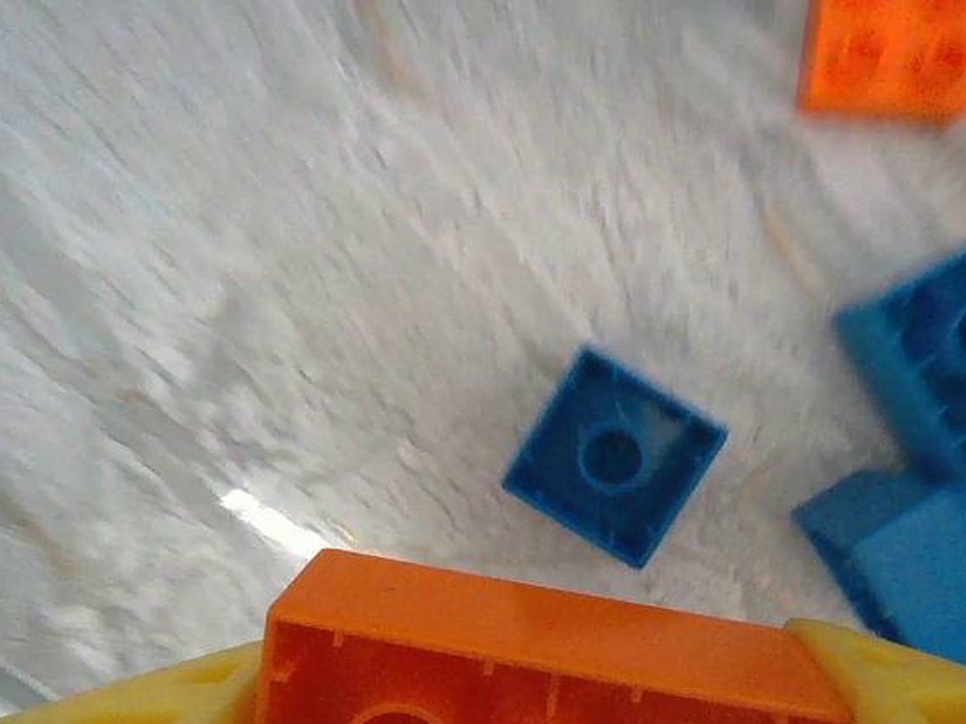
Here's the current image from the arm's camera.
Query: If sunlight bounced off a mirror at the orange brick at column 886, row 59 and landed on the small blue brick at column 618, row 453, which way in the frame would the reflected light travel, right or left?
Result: left
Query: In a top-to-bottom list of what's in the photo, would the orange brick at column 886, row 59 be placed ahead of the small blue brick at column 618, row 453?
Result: yes
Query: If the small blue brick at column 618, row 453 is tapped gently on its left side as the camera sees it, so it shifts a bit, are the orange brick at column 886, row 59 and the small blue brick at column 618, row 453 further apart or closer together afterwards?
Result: closer together
